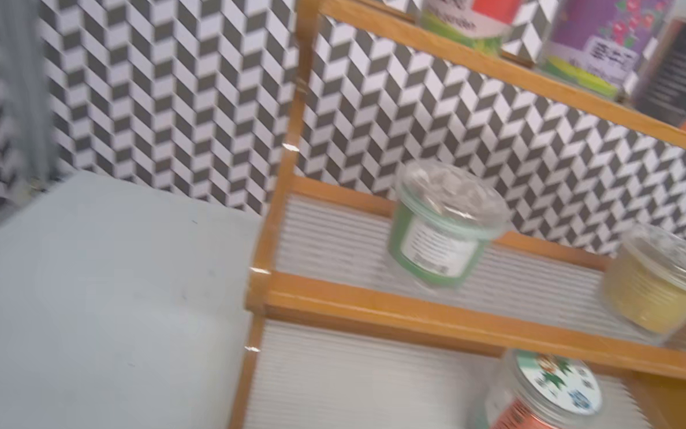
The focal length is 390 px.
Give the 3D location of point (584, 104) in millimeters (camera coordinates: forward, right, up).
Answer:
(233, 148, 63)

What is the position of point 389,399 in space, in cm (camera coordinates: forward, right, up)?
(36.8, 4.7, -17.1)

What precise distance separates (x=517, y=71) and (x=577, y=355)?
18.9cm

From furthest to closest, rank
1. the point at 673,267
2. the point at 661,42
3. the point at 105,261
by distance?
the point at 105,261, the point at 673,267, the point at 661,42

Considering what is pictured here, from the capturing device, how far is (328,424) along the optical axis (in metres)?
0.333

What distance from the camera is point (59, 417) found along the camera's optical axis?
29.2 cm

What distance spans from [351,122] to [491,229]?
339 millimetres

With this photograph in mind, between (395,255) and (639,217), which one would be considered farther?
(639,217)

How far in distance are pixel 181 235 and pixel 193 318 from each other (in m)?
0.132

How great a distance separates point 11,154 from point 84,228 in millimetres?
129

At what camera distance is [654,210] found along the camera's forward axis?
24.17 inches

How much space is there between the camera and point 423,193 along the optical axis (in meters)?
0.251

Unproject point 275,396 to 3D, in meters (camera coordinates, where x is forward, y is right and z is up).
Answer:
(0.341, -0.059, -0.153)

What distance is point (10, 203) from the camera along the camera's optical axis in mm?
494

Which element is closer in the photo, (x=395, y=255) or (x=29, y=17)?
(x=395, y=255)

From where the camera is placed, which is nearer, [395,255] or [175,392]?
[395,255]

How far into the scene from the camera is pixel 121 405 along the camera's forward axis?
30.8 cm

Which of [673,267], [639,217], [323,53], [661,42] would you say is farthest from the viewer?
[639,217]

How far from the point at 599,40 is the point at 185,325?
39.7 centimetres

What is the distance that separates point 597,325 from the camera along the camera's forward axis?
29.3 centimetres

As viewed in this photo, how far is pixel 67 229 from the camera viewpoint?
1.503 feet

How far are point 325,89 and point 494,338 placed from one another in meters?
0.379

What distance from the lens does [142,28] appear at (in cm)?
49.2
